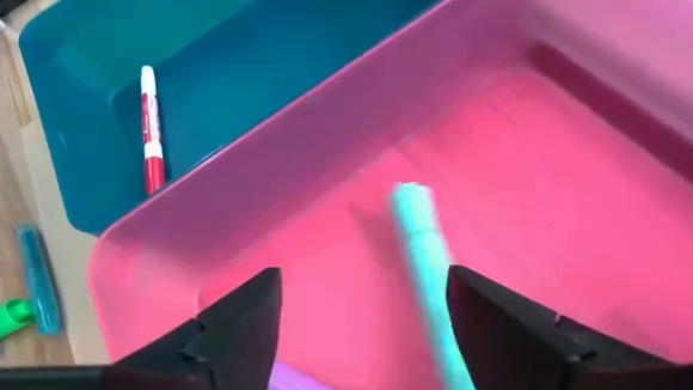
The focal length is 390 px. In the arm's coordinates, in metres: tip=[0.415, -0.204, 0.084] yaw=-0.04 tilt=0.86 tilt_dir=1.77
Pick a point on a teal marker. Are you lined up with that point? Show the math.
Teal marker: at (431, 291)
Where the gripper would land if it went straight down: (404, 334)
Gap right in the picture ≈ 0.015 m
Gap up in the picture ≈ 0.018 m
Picture right, in the arm's axes = (cos(yaw), sin(yaw)) = (cos(-0.04), sin(-0.04)) = (0.999, -0.040)
Picture up, in the arm's axes = (-sin(yaw), cos(yaw)) = (0.040, 0.999)
Move = gap right × picture right + gap up × picture up = 0.015 × (0.999, -0.040) + 0.018 × (0.040, 0.999) = (0.016, 0.017) m
Goal = tip + move = (0.415, -0.204) + (0.016, 0.017) = (0.431, -0.187) m
Length of the move = √(0.016² + 0.017²) = 0.023 m
Lined up (within 0.02 m)? 0.023 ≥ 0.02, so no
